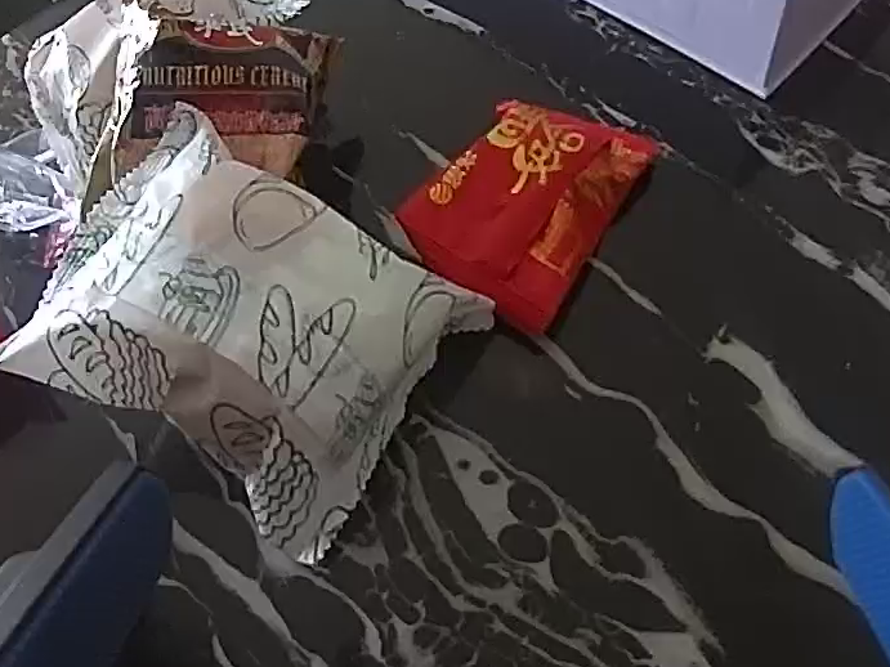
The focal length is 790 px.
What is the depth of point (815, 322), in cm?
22.0
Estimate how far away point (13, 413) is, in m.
0.203
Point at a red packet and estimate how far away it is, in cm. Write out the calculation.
Location: (510, 220)
Endpoints: (459, 156), (598, 242)
Apparent size = sqrt((598 - 459)^2 + (242 - 156)^2) = 163 px
Actual size: about 4.7 cm
Distance from the camera = focal length * actual size / apparent size = 790 * 4.7 / 163 = 22.8 cm
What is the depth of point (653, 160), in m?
0.259
